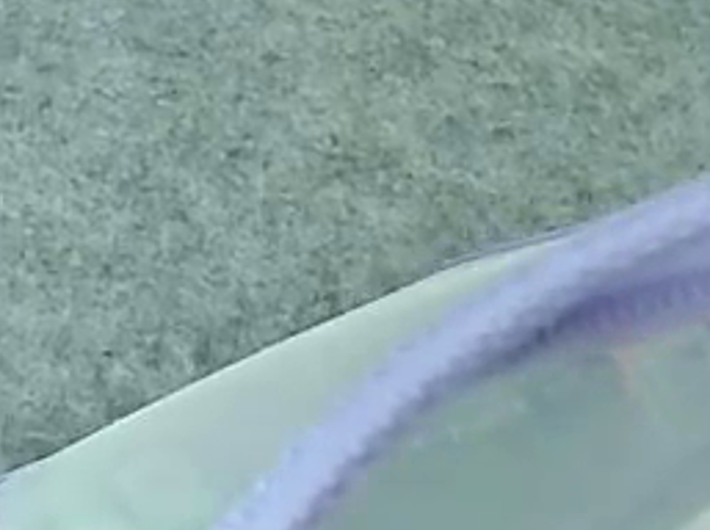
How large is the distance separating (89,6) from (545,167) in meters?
0.112

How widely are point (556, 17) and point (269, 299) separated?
105 millimetres

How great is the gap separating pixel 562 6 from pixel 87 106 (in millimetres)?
121

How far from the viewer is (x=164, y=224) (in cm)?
26.9

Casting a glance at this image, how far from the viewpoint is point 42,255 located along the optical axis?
0.257 m

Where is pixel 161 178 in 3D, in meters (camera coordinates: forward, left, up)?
(0.272, 0.042, 0.019)

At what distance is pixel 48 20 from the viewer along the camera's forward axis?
0.274 metres

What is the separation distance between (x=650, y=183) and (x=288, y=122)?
0.295 ft

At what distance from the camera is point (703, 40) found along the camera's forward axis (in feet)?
1.095

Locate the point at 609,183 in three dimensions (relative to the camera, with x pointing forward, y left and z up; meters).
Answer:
(0.312, -0.059, 0.019)

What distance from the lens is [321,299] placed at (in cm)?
27.7

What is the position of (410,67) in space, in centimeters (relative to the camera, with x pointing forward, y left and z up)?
(30.3, -1.2, 4.6)

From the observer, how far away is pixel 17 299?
0.827 feet

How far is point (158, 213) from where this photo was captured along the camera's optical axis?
0.269 meters

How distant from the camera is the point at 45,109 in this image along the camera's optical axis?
10.56 inches

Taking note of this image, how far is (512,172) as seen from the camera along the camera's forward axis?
304 mm
